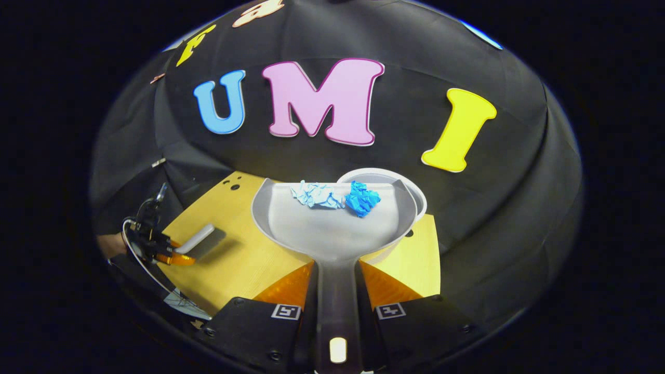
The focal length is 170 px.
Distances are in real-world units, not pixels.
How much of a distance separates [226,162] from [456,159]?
97.8cm

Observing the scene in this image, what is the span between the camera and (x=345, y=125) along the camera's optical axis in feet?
1.40

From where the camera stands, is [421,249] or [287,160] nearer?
[421,249]

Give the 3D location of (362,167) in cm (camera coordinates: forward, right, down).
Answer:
(52.4, 9.5, -8.6)

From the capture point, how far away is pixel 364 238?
186mm

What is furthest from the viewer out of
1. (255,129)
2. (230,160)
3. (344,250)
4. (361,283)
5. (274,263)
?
(230,160)

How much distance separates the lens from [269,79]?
0.35m

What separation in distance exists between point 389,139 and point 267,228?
15.39 inches

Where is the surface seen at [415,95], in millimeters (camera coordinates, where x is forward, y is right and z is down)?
(298, 196, -258)

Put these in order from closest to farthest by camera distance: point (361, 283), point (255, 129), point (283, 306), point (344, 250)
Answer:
1. point (283, 306)
2. point (361, 283)
3. point (344, 250)
4. point (255, 129)

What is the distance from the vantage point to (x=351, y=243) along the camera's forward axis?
0.18 m

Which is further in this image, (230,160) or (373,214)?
(230,160)

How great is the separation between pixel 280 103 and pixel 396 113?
33.0 centimetres

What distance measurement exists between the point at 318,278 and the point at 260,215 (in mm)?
120

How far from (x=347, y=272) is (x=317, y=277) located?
2.6cm

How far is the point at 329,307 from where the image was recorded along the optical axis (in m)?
0.09

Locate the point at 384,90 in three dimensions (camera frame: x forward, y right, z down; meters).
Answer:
(0.316, 0.123, -0.273)

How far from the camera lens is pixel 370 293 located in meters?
0.09

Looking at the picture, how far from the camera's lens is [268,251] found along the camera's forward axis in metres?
0.43

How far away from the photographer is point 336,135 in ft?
1.50

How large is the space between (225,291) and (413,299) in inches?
18.47

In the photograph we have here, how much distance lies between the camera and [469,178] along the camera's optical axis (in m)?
0.40
